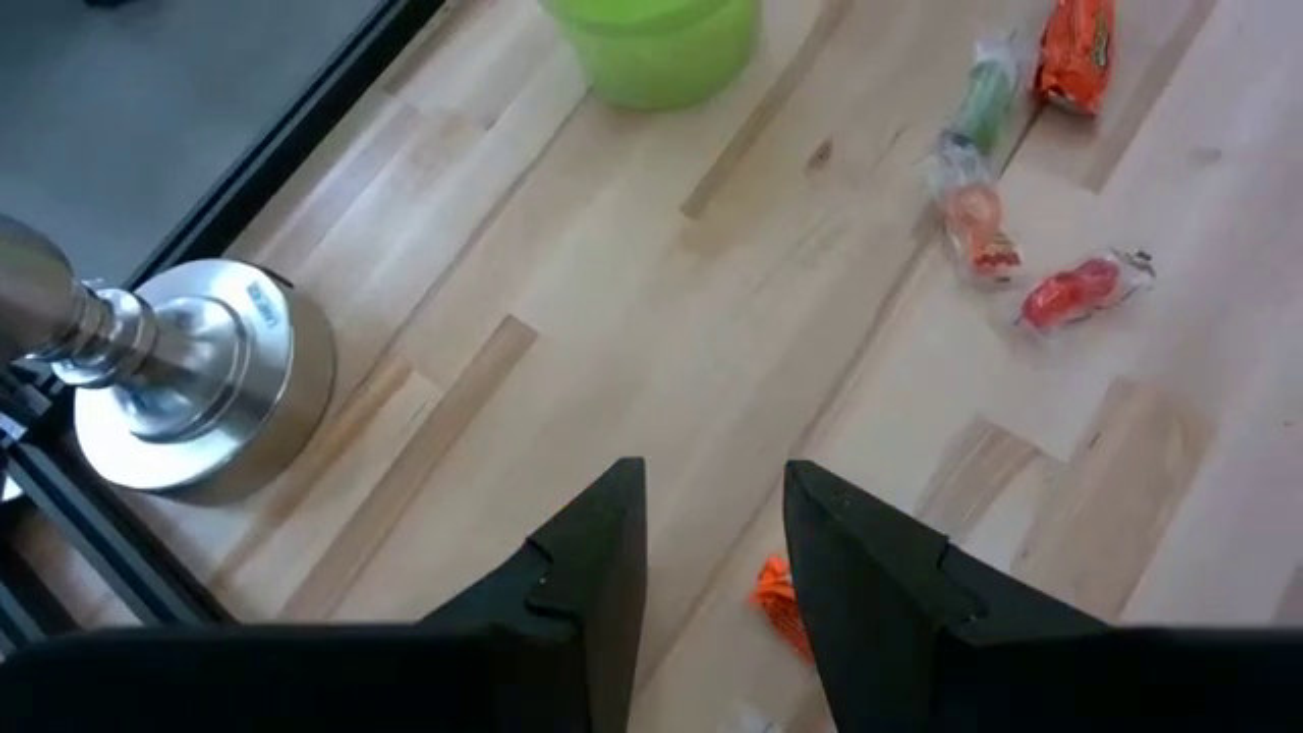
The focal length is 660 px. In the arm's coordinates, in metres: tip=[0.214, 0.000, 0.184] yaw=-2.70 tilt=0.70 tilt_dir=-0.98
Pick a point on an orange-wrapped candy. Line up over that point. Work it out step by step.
Orange-wrapped candy: pixel (1073, 72)
Going straight down, the gripper lands at: (737, 564)
Gap right in the image ≈ 0.174 m
Gap up in the image ≈ 0.228 m
Image right, in the arm's axes = (cos(yaw), sin(yaw)) = (cos(-2.70), sin(-2.70)) = (-0.904, -0.427)
Image up, in the arm's axes = (-sin(yaw), cos(yaw)) = (0.427, -0.904)
Move = gap right × image right + gap up × image up = 0.174 × (-0.904, -0.427) + 0.228 × (0.427, -0.904) = (-0.060, -0.280) m
Goal = tip + move = (0.214, 0.000) + (-0.060, -0.280) = (0.154, -0.280) m
Length of the move = √((-0.060)² + (-0.280)²) = 0.286 m
Lined up already (within 0.02 m)? 0.286 ≥ 0.02, so no
